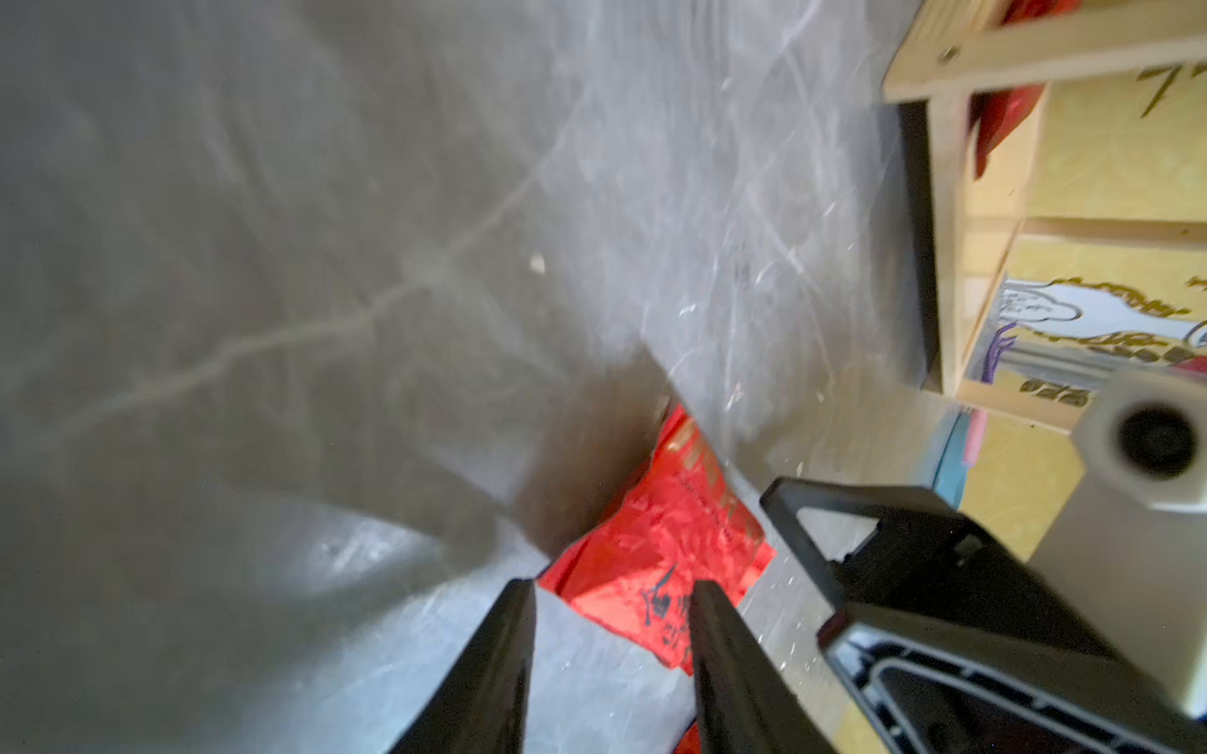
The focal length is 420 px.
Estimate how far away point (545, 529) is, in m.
0.113
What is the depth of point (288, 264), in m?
0.063
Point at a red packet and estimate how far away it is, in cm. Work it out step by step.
Location: (681, 532)
Edge pixels: (610, 631), (726, 486)
Span in the image = √((726 − 610)² + (631 − 486)²) = 186 px
Real span ≈ 5.1 cm
Distance from the camera = focal length × real span ÷ span in the image = 420 × 5.1 ÷ 186 = 11.5 cm
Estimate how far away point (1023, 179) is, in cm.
33.7
